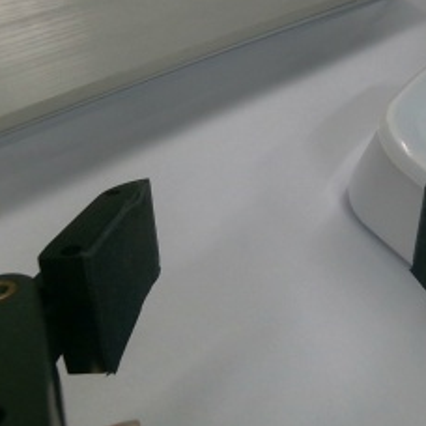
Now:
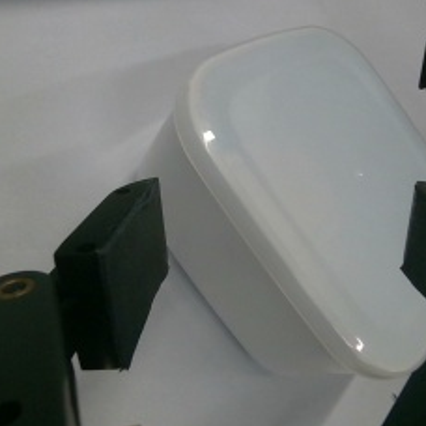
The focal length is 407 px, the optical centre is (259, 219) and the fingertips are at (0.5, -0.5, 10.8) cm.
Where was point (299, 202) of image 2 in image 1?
out of view
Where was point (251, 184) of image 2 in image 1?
out of view
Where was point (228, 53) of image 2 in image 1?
[405, 84]
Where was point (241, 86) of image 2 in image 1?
[420, 105]
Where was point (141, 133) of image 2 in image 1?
[347, 160]
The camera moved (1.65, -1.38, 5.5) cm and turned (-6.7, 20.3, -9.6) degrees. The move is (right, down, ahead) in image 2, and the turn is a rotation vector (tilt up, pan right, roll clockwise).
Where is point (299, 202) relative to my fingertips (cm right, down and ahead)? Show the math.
Match in image 1: out of view, so can't triangulate
Depth: about 12.8 cm
Right of the camera = (x - centre x) * depth / focal length = (299 - 259) * 12.8 / 407 = 1.3 cm
Down from the camera = (y - centre y) * depth / focal length = (202 - 219) * 12.8 / 407 = -0.5 cm
Offset = (right, down, depth) - fingertips = (1.3, -0.5, 12.8) - (0.5, -0.5, 10.8) = (0.8, 0.0, 2.0) cm
Is that point where the fingertips would close? no
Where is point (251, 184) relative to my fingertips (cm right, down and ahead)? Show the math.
Match in image 1: out of view, so can't triangulate
Depth: about 11.9 cm
Right of the camera = (x - centre x) * depth / focal length = (251 - 259) * 11.9 / 407 = -0.2 cm
Down from the camera = (y - centre y) * depth / focal length = (184 - 219) * 11.9 / 407 = -1.0 cm
Offset = (right, down, depth) - fingertips = (-0.2, -1.0, 11.9) - (0.5, -0.5, 10.8) = (-0.7, -0.5, 1.1) cm
Is that point where the fingertips would close? maybe
